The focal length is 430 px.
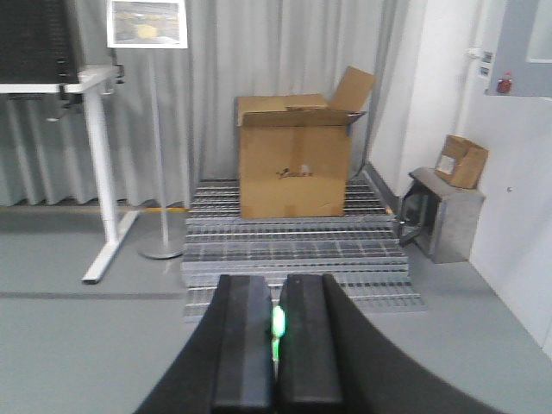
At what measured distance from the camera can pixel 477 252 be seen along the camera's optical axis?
200.4cm

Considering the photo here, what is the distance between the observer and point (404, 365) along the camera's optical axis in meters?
0.08

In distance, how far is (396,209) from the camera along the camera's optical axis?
2479 mm

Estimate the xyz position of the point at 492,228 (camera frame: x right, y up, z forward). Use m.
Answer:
(0.949, -0.156, 1.874)

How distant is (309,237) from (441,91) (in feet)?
3.48

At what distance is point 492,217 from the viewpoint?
1875 mm

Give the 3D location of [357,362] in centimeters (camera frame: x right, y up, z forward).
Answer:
(1.5, -3.1, 7.7)

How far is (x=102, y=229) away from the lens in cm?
226.6

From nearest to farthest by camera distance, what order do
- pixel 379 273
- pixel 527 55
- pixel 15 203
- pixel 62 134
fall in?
1. pixel 527 55
2. pixel 379 273
3. pixel 62 134
4. pixel 15 203

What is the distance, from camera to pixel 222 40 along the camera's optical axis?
223.5 centimetres

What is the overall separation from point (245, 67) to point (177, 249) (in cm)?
103.2

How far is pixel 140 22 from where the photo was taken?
1.66 m

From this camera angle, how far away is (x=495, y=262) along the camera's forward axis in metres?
1.86

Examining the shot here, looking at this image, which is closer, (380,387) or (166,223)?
(380,387)

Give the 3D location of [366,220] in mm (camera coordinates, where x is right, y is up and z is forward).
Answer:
(430, -132, 2017)

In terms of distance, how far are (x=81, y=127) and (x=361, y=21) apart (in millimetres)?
1575

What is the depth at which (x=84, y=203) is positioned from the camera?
2485 millimetres

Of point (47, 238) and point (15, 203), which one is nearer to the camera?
point (47, 238)

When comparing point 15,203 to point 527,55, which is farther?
point 15,203

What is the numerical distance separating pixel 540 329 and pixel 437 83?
1.26m

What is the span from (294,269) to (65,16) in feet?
4.12

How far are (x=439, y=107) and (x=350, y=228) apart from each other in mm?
849

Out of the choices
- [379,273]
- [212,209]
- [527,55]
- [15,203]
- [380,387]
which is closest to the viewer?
[380,387]
